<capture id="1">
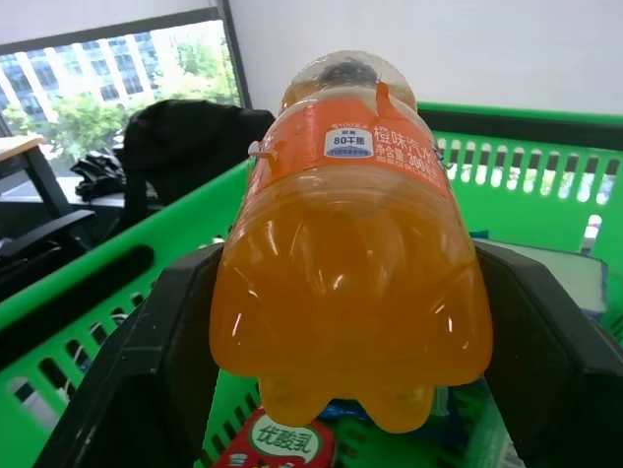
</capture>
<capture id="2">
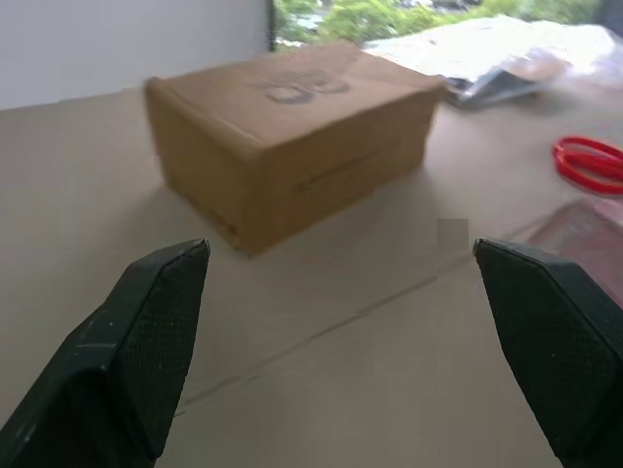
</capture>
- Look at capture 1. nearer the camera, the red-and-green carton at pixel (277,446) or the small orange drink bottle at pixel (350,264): the small orange drink bottle
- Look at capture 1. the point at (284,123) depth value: 4 in
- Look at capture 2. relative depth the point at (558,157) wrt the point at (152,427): 12 in
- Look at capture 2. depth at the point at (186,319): 3 in
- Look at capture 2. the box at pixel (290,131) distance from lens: 10 in
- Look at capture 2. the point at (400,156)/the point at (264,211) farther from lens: the point at (400,156)
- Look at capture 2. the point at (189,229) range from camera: 12 in
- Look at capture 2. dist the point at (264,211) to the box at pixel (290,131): 2 in
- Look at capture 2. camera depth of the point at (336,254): 11 in
